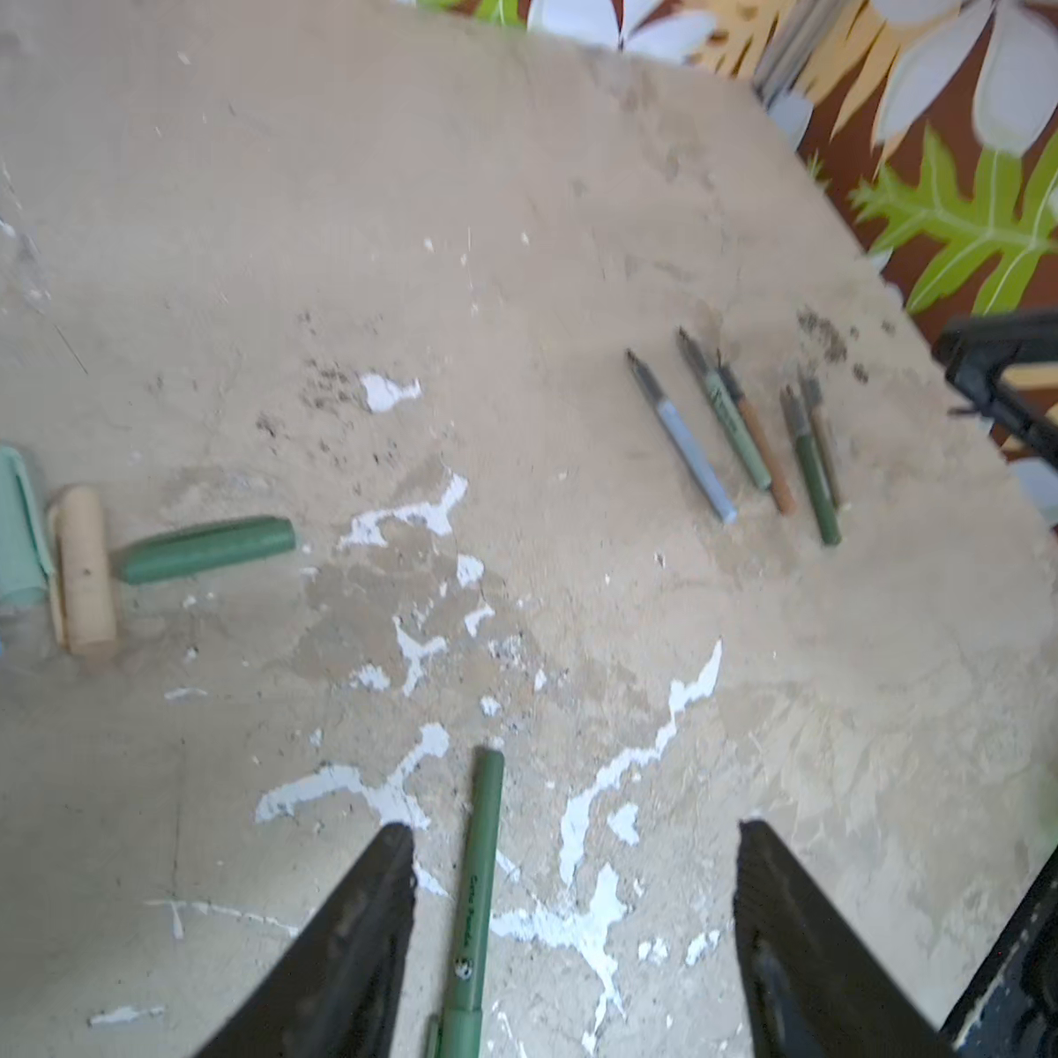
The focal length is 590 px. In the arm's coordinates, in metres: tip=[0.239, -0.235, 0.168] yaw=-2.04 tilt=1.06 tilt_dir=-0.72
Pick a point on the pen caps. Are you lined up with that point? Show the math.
Pen caps: pixel (83, 571)
Where the gripper would land, going straight down: (395, 888)
Gap right in the image ≈ -0.122 m
Gap up in the image ≈ 0.090 m
Image right, in the arm's axes = (cos(yaw), sin(yaw)) = (cos(-2.04), sin(-2.04)) = (-0.452, -0.892)
Image up, in the arm's axes = (-sin(yaw), cos(yaw)) = (0.892, -0.452)
Move = gap right × image right + gap up × image up = -0.122 × (-0.452, -0.892) + 0.090 × (0.892, -0.452) = (0.135, 0.068) m
New position = tip + move = (0.239, -0.235) + (0.135, 0.068) = (0.374, -0.167) m
Length of the move = √(0.135² + 0.068²) = 0.151 m
Lined up (within 0.02 m)? 0.151 ≥ 0.02, so no
